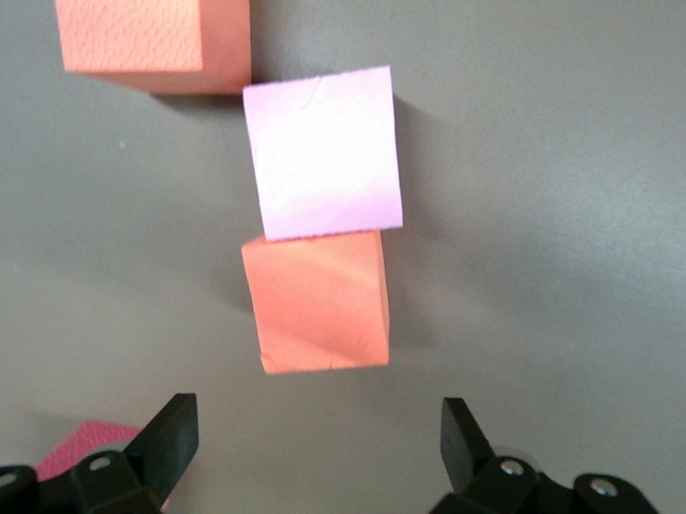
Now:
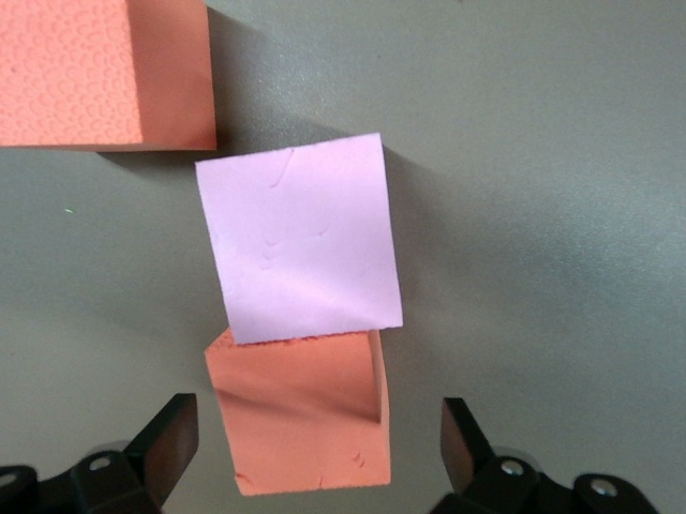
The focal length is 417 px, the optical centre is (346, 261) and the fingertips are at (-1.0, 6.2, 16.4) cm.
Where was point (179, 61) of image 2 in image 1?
[228, 9]
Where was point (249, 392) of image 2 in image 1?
[276, 281]
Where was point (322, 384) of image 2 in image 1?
[336, 275]
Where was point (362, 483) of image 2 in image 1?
[365, 363]
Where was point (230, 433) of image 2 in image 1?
[259, 316]
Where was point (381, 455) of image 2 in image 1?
[381, 339]
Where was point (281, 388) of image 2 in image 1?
[302, 277]
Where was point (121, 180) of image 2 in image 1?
[169, 119]
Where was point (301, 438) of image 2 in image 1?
[316, 322]
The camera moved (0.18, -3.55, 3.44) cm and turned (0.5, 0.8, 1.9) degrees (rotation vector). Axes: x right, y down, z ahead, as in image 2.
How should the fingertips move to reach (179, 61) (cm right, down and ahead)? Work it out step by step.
Match in image 1: (228, 9)
Lens distortion: small
Corrected for the turn = (228, 9) rotated by (-0.5, -0.8, -1.9) degrees = (214, 17)
Parallax in y = 17 - 61 = -44 px
Pixels from centre = 17 - 261 = -244 px
Depth = (focal length * move down - pixels from centre * move ahead) / parallax = (417 * (-3.55) - (-244) * 3.44) / (-44) = (-1480.35 - (-839.36)) / (-44) = -640.99 / (-44) = 14.6 cm
Right of the camera = (x - centre x) * depth / focal length = (179 - 346) * 14.6 / 417 = -5.8 cm
Down from the camera = (y - centre y) * depth / focal length = (61 - 261) * 14.6 / 417 = -7.0 cm
Offset = (right, down, depth) - fingertips = (-5.8, -7.0, 14.6) - (-1.0, 6.2, 16.4) = (-4.8, -13.2, -1.8) cm
Would closing now pinch that exact spot? no
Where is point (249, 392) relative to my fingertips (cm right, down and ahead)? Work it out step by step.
Match in image 1: (276, 281)
Lens distortion: small
Corrected for the turn = (276, 281) rotated by (-0.5, -0.8, -1.9) degrees = (271, 287)
Parallax in y = 287 - 392 = -105 px
Pixels from centre = 287 - 261 = 26 px
Depth = (focal length * move down - pixels from centre * move ahead) / parallax = (417 * (-3.55) - 26 * 3.44) / (-105) = (-1480.35 - 89.44) / (-105) = -1569.79 / (-105) = 15.0 cm
Right of the camera = (x - centre x) * depth / focal length = (249 - 346) * 15.0 / 417 = -3.5 cm
Down from the camera = (y - centre y) * depth / focal length = (392 - 261) * 15.0 / 417 = 4.7 cm
Offset = (right, down, depth) - fingertips = (-3.5, 4.7, 15.0) - (-1.0, 6.2, 16.4) = (-2.5, -1.5, -1.4) cm
Would closing now pinch that exact spot? maybe
